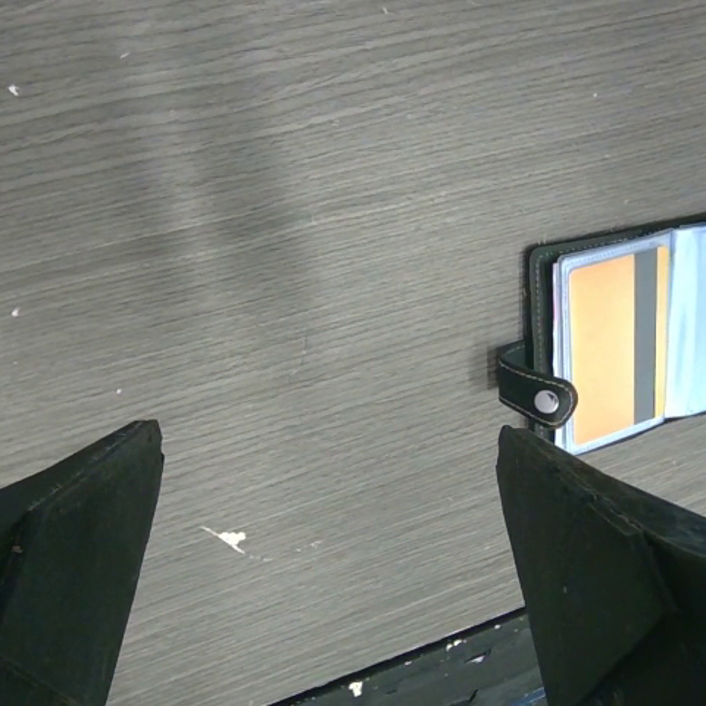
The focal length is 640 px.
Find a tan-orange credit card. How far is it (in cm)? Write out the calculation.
Pixel: (617, 287)
Opposite edges: (610, 434), (616, 256)
Span in pixels = √((616 − 610)² + (434 − 256)²) = 178 px
True span ≈ 8.5 cm
Depth = focal length × true span ÷ span in pixels = 640 × 8.5 ÷ 178 = 30.6 cm
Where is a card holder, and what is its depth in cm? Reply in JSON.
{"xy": [661, 312], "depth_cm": 29.3}
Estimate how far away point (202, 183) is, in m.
0.227
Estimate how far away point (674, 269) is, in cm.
28.9
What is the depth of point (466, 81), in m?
0.244
